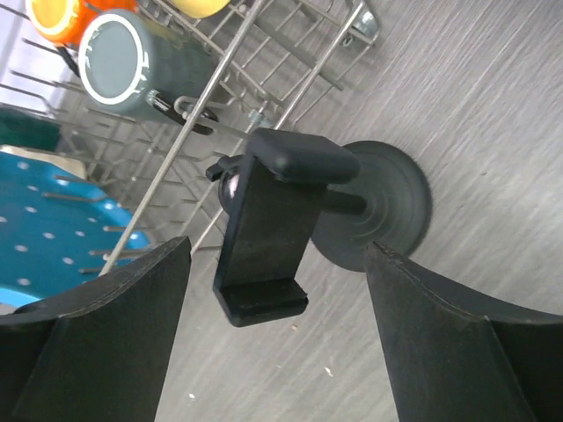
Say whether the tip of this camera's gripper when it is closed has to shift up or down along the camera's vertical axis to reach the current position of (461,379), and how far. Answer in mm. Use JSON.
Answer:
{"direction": "down", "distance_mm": 18}

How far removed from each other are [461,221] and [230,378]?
281mm

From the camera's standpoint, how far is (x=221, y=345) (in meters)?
0.378

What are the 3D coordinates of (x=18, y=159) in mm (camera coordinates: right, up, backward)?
(-267, 52, -345)

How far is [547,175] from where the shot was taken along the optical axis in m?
0.237

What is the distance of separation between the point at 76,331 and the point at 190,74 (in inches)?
11.00

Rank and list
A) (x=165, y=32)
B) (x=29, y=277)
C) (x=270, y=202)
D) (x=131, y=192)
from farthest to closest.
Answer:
(x=131, y=192) → (x=165, y=32) → (x=29, y=277) → (x=270, y=202)

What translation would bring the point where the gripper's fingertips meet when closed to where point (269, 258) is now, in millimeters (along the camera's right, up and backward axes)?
(-2, -1, 11)

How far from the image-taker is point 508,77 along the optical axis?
25.2 cm

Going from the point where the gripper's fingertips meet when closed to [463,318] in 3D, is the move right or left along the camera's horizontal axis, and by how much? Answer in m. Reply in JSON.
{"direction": "right", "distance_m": 0.041}

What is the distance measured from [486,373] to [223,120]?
36.1cm

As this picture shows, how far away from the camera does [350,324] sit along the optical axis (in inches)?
11.98

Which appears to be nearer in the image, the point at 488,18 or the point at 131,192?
the point at 488,18

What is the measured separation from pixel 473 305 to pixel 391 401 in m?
0.247

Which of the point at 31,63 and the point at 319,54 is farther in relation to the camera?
the point at 31,63

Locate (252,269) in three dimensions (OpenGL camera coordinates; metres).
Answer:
(-0.012, -0.023, -0.137)

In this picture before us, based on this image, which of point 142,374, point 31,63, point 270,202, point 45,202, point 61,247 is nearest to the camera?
point 142,374

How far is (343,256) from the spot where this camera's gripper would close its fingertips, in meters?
0.157

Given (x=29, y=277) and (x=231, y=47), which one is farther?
(x=29, y=277)

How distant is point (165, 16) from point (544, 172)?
17.18 inches

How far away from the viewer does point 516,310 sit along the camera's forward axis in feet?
0.254

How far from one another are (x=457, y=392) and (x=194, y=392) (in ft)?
1.273

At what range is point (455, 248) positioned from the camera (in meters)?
0.264

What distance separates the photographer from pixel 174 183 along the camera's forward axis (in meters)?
0.420

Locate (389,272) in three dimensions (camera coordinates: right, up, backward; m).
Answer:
(0.038, -0.022, -0.122)

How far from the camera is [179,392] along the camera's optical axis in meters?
0.407

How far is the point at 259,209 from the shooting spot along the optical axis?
124 millimetres
